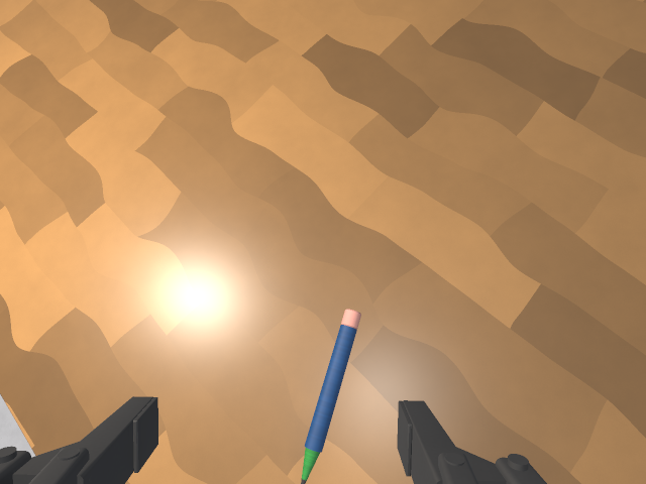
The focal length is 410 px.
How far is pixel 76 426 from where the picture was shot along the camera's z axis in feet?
1.22

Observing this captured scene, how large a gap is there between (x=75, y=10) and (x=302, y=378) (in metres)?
0.60

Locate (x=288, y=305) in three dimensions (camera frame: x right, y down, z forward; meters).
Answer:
(-0.032, 0.058, 0.376)

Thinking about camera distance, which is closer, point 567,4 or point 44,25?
point 567,4

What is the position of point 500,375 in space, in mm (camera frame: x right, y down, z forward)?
(140, 106, 326)

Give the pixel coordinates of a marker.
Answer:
[330,390]

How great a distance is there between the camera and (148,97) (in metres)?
0.50

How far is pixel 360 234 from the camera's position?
1.271 feet

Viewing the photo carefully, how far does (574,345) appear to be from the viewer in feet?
1.06

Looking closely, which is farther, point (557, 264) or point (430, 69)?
point (430, 69)

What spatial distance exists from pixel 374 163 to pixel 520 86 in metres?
0.17

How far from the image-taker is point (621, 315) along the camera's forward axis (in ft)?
1.07

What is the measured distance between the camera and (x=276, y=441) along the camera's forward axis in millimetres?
338

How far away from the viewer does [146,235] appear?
0.43 meters

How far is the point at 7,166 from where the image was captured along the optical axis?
496 millimetres

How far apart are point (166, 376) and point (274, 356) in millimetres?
102

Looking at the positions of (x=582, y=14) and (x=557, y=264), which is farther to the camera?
(x=582, y=14)

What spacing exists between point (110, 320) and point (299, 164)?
0.24 metres
